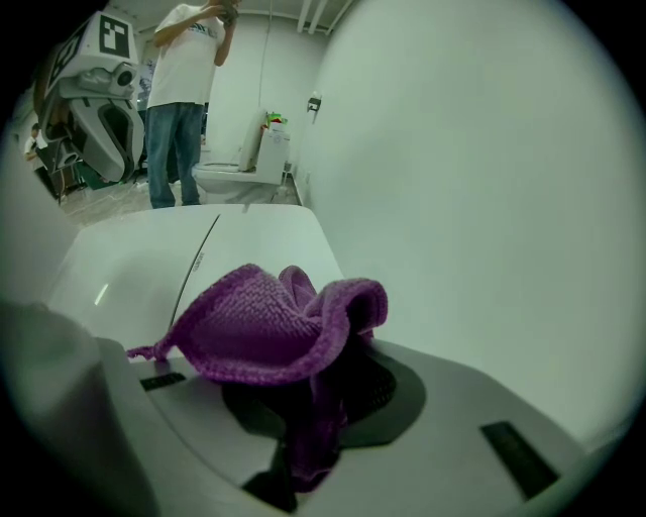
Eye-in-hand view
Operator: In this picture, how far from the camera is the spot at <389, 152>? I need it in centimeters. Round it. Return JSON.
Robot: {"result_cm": 41}
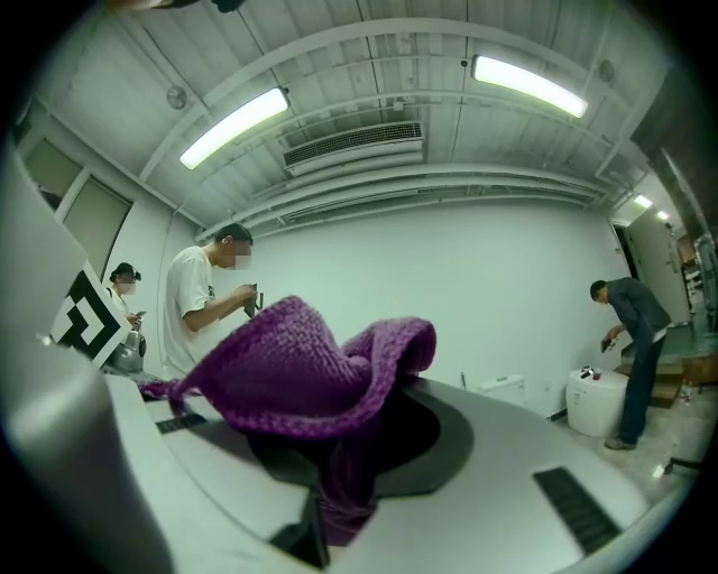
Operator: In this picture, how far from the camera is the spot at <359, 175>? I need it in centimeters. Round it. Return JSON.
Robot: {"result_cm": 148}
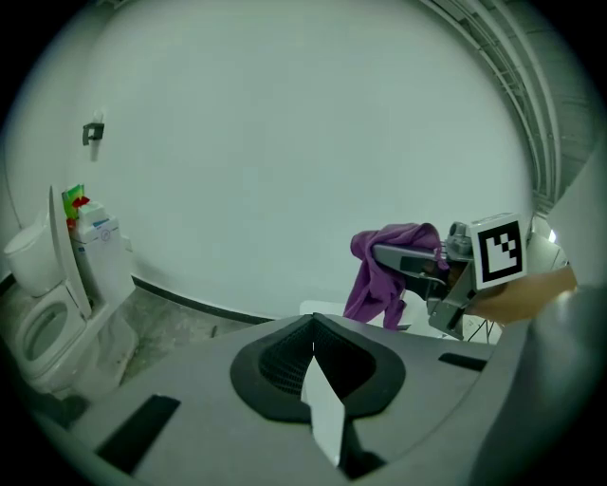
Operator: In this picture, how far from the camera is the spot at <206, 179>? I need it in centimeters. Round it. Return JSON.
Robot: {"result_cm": 52}
